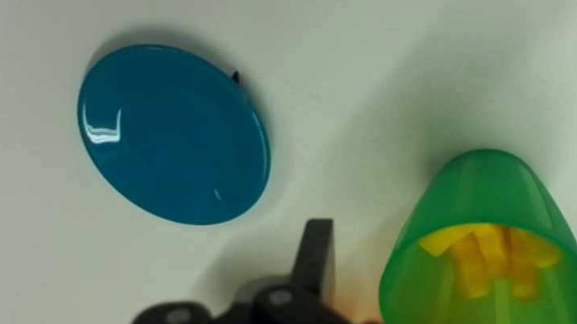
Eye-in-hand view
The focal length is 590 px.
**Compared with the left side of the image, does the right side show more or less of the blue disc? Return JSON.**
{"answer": "less"}

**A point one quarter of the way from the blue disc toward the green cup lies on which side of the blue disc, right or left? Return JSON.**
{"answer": "right"}

